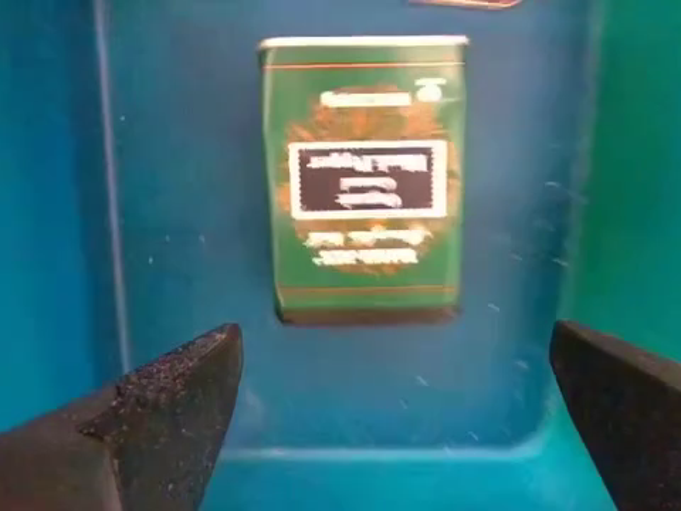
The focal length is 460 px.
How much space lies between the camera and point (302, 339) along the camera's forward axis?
0.189m

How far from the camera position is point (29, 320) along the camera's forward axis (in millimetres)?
149

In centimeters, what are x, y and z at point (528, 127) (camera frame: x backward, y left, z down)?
(-16.6, -6.9, -4.7)

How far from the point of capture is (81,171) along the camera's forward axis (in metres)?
0.167

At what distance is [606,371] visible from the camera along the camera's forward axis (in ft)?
0.277

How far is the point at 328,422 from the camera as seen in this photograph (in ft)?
0.644

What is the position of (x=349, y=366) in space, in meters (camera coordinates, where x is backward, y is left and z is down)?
(-0.190, -0.004, 0.046)

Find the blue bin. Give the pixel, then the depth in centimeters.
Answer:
(26, 213), 14.6 centimeters

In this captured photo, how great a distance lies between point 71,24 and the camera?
0.157m

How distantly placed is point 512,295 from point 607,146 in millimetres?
64

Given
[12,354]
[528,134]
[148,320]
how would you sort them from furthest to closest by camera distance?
[148,320] > [528,134] > [12,354]

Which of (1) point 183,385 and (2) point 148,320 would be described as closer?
(1) point 183,385

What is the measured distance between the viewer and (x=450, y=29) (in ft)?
0.526

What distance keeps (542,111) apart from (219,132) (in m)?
0.119

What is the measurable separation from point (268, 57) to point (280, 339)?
0.353 feet

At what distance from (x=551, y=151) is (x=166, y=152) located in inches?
5.64

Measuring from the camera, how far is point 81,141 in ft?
0.543

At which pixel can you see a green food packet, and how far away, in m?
(366, 178), 0.136 m

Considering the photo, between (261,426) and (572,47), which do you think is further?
(261,426)
